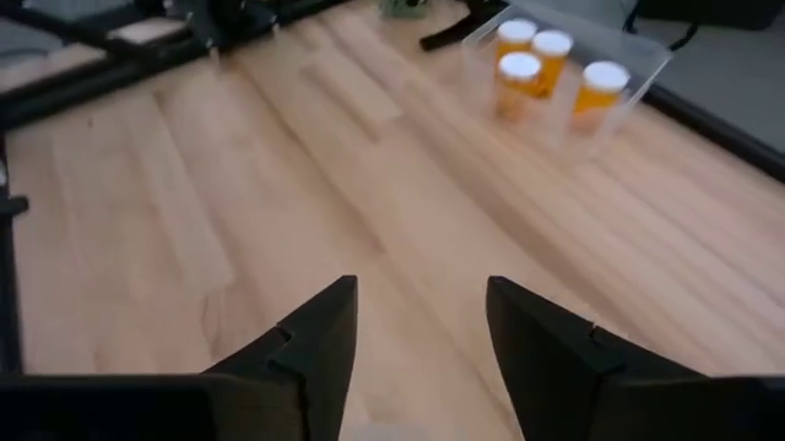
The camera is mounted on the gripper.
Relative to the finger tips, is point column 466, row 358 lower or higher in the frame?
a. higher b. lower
b

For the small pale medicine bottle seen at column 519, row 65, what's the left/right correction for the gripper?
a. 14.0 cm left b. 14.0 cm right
b

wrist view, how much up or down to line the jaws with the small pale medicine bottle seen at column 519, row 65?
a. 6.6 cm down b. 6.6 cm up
b

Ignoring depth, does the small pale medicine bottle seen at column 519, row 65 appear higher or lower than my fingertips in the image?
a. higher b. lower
a

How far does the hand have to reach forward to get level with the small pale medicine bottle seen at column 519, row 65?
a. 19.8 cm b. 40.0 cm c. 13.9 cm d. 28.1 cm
b

